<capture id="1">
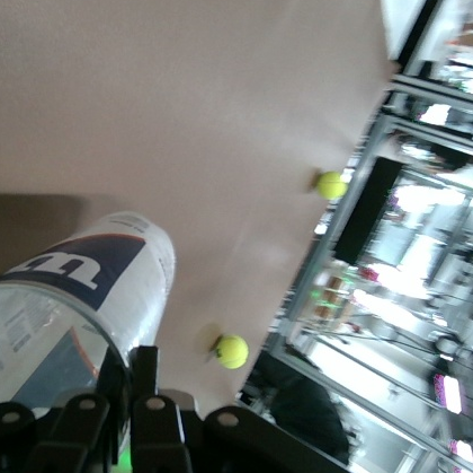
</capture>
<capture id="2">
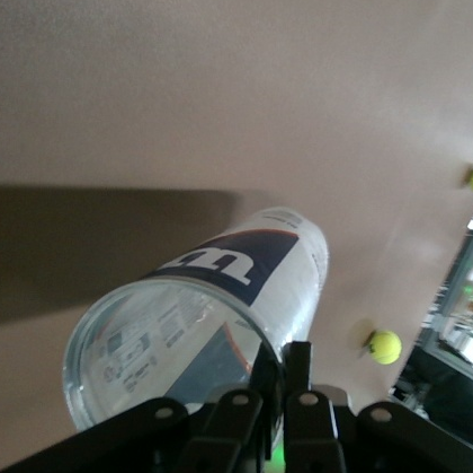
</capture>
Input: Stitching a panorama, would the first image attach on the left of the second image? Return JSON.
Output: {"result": "no"}
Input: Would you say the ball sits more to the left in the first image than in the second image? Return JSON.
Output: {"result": "yes"}
